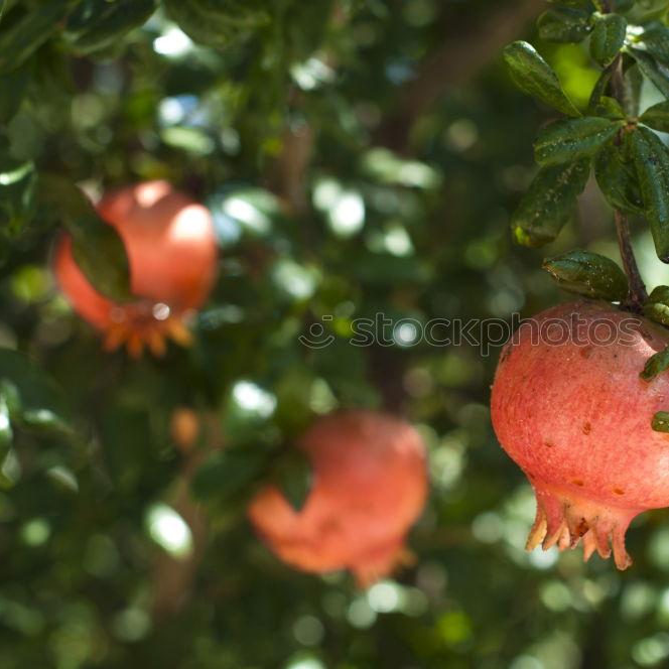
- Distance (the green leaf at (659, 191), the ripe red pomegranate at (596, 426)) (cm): 8.6
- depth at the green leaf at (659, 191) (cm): 53.8
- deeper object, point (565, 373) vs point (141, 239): point (141, 239)
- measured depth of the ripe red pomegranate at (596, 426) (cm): 52.7
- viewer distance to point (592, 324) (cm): 53.9
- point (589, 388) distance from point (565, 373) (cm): 1.0
